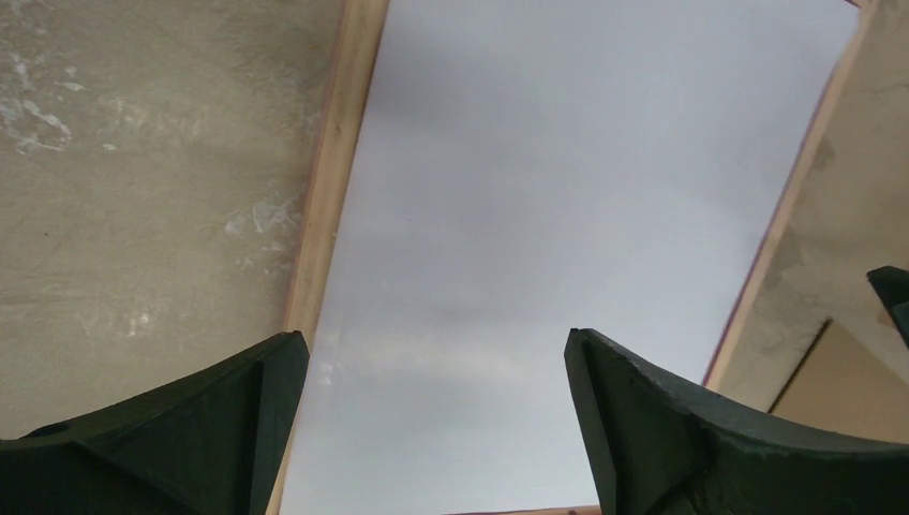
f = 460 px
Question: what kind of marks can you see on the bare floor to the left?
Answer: there are pale, whitish scuffs and splotches on it.

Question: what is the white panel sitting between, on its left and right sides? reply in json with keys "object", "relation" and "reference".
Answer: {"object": "white panel", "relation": "between", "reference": "light wooden strips"}

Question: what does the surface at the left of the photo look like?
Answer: a worn, brownish concrete-like floor

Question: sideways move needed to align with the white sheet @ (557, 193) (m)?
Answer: Right: 0.066 metres

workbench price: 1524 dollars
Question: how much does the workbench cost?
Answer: the workbench costs 1524 dollars.

